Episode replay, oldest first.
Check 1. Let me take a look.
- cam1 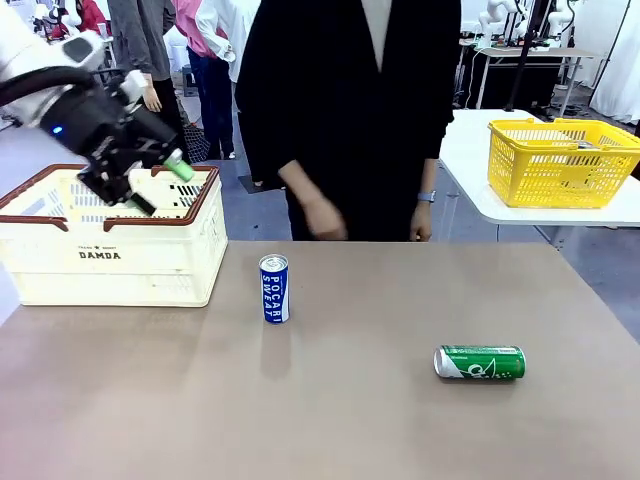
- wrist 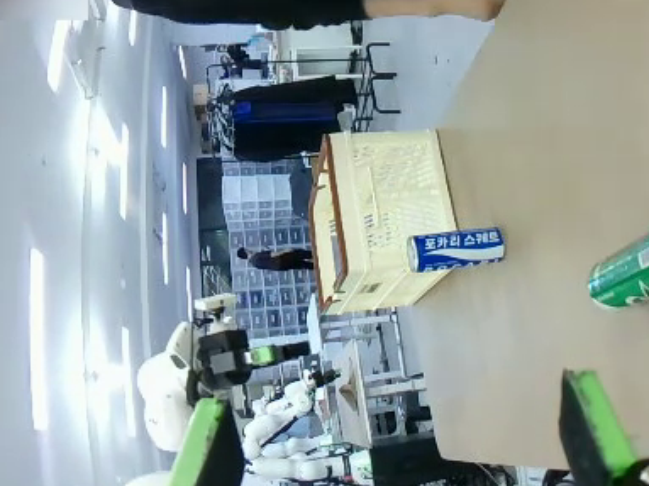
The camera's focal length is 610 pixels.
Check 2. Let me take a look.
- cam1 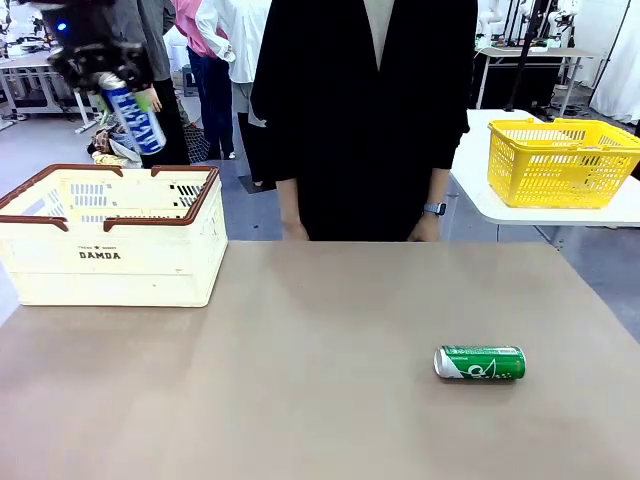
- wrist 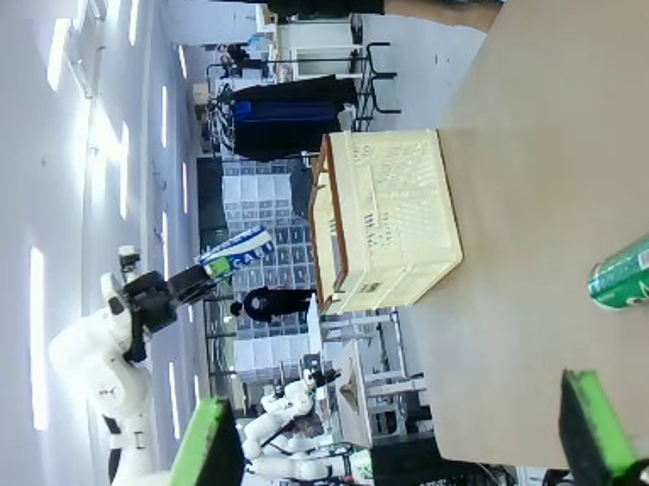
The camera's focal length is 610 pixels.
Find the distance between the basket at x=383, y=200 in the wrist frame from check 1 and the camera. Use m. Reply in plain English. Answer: Approximately 1.03 m.
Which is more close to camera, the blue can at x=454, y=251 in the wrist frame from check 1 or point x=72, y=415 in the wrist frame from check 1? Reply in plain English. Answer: Going with the blue can at x=454, y=251 in the wrist frame from check 1.
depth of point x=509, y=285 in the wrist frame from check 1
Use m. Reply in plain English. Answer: 0.83 m from the camera.
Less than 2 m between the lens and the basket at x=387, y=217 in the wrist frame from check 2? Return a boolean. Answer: True
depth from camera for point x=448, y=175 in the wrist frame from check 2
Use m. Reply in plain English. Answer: Depth: 1.05 m.
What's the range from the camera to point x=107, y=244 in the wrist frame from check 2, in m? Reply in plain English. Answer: Close to 4.66 m.
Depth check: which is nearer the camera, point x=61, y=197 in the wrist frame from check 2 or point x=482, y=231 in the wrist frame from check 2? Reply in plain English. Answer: The nearer one is point x=482, y=231 in the wrist frame from check 2.
